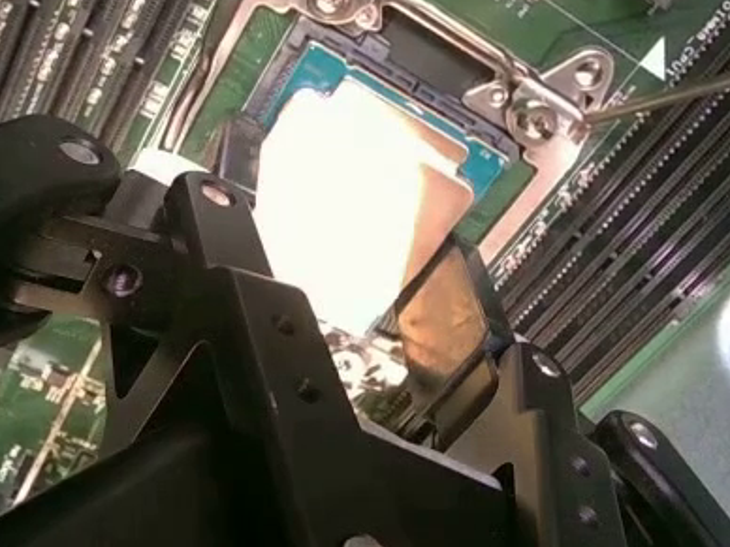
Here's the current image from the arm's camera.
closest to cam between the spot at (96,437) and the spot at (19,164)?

The spot at (19,164)

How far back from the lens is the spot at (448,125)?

14.1 centimeters

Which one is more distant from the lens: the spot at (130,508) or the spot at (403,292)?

The spot at (403,292)

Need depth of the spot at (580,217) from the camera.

16.0 centimeters

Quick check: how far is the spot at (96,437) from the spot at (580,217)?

13.1 centimeters

